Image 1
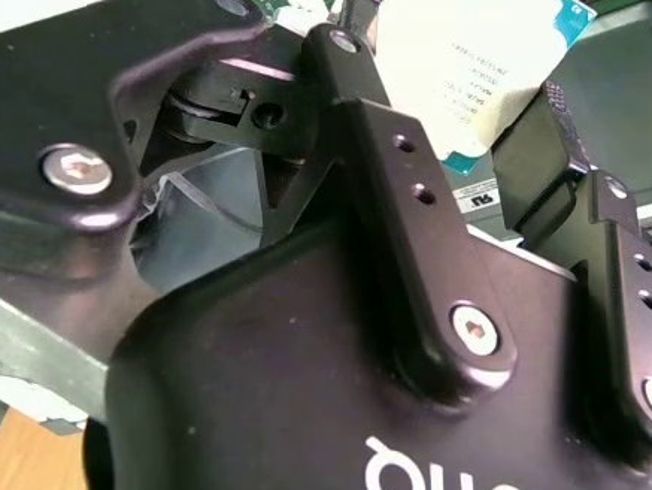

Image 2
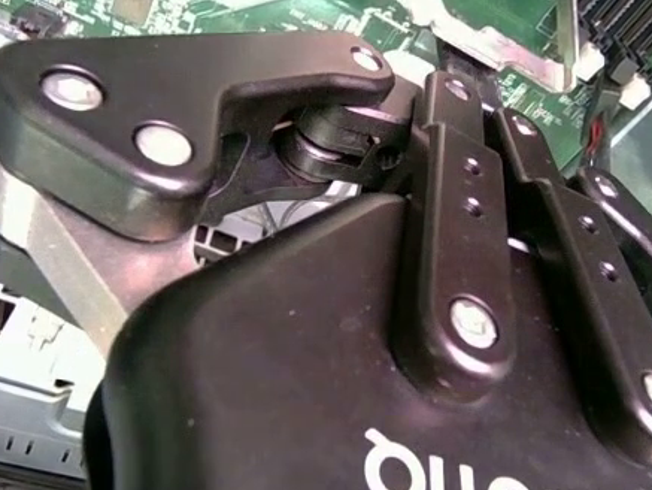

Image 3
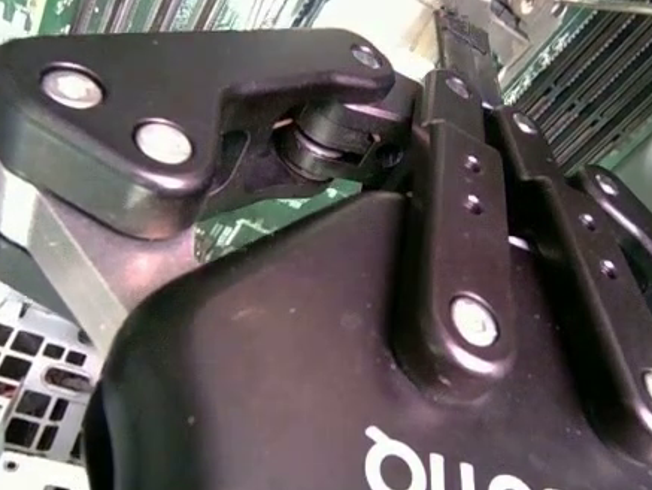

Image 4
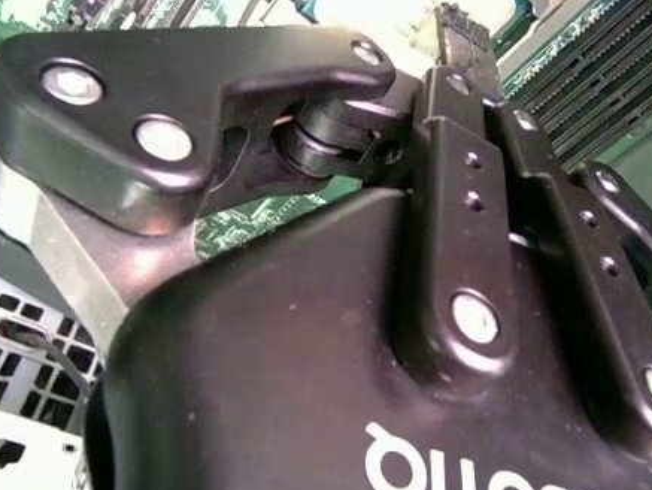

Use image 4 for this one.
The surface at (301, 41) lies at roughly 10cm from the camera.
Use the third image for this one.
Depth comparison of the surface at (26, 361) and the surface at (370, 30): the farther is the surface at (26, 361).
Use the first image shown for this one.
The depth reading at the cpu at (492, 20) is 13cm.
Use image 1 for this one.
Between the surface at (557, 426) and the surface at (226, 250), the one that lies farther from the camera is the surface at (226, 250).
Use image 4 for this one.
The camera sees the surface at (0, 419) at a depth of 18cm.
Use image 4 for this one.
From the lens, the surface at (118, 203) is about 7cm away.
